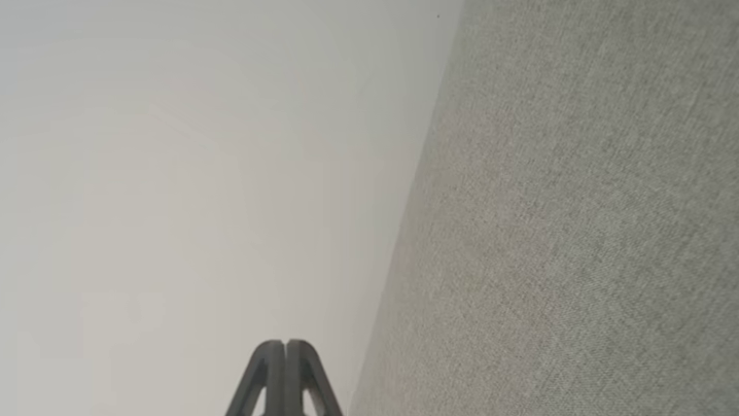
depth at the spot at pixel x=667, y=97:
0.18 m
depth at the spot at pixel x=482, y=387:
0.25 m
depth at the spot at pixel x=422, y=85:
0.59 m
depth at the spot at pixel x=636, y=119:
0.19 m
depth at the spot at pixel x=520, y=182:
0.25 m
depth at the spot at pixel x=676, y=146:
0.17 m
